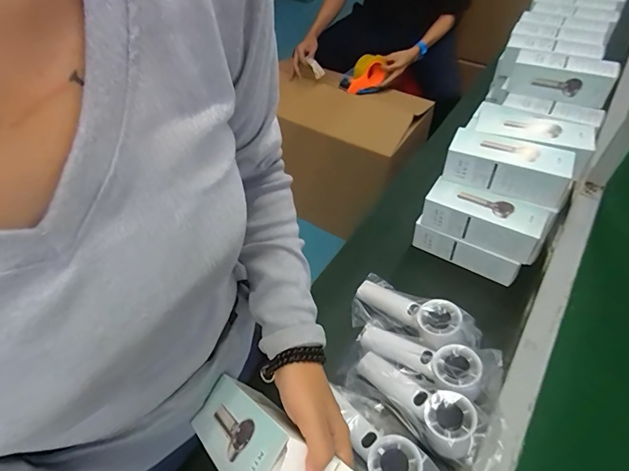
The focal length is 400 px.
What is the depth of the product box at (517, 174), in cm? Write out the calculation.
Edges: (447, 152), (572, 183)
True size ≈ 18.7 cm
Size in pixels = √((572 - 447)² + (183 - 152)²) = 129 px
Depth = focal length × true size / size in pixels = 400 × 18.7 / 129 = 58.0 cm
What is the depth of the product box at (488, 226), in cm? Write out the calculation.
Edges: (427, 194), (545, 240)
True size ≈ 18.9 cm
Size in pixels = √((545 - 427)² + (240 - 194)²) = 127 px
Depth = focal length × true size / size in pixels = 400 × 18.9 / 127 = 59.5 cm
